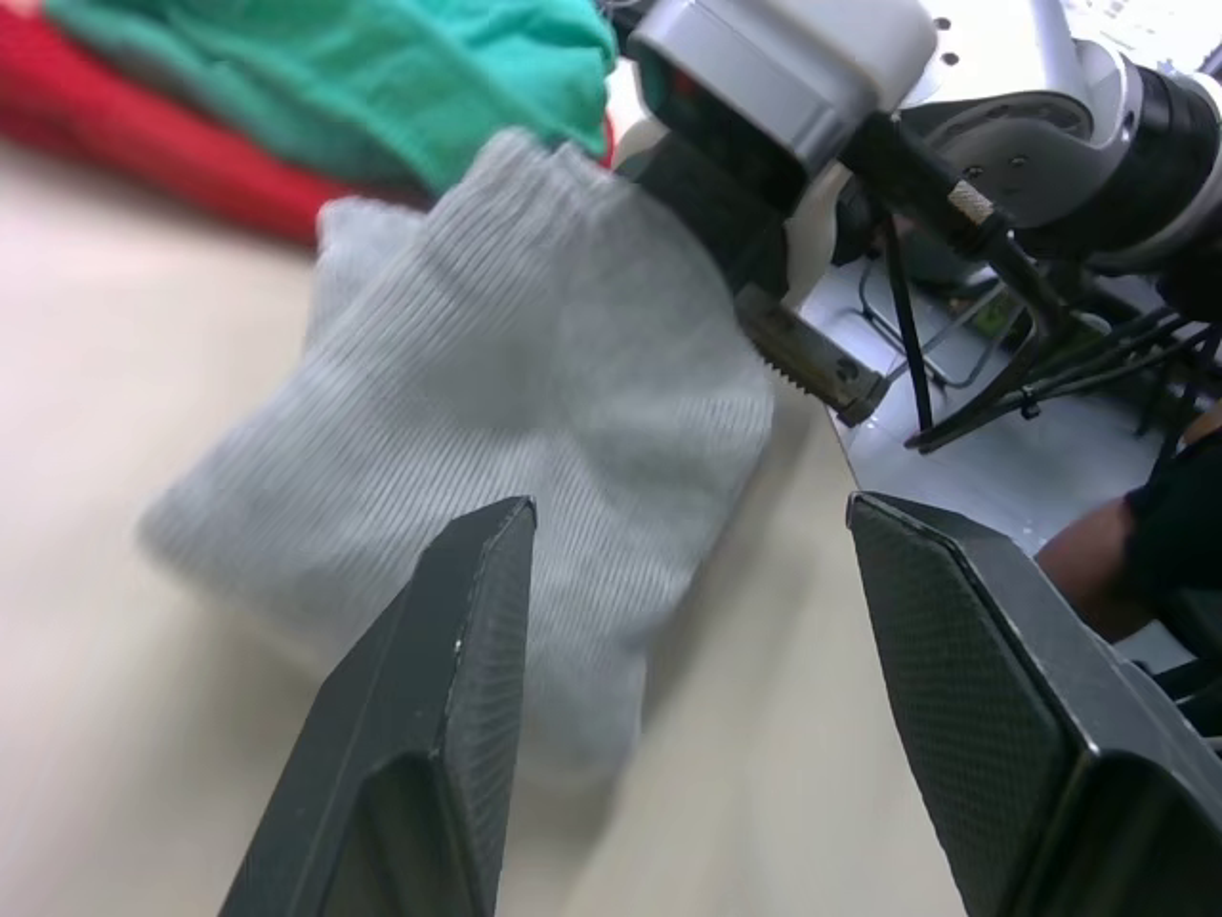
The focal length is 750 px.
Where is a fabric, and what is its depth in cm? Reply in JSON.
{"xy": [537, 342], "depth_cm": 14.0}
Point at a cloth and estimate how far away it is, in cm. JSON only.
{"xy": [375, 90], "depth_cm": 22.5}
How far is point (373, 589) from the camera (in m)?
0.115
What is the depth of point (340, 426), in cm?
11.7
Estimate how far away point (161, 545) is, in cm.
10.9
